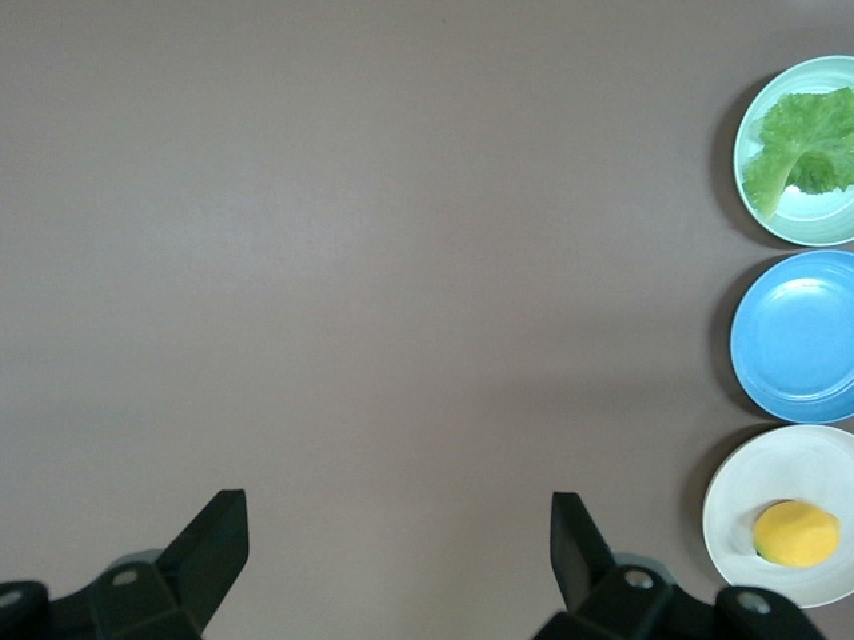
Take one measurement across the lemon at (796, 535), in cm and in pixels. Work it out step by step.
Real span ~ 7.2 cm
Endpoints: (796, 500), (796, 567)
Span in pixels = 567 - 500 = 67 px
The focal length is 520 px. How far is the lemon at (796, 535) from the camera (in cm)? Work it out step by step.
Depth = focal length * real span / span in pixels = 520 * 7.2 / 67 = 55.9 cm
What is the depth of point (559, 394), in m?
0.610
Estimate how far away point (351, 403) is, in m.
0.615
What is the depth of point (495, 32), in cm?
56.5
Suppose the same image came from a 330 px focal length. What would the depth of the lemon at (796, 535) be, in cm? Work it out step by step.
Depth = focal length * real span / span in pixels = 330 * 7.2 / 67 = 35.5 cm
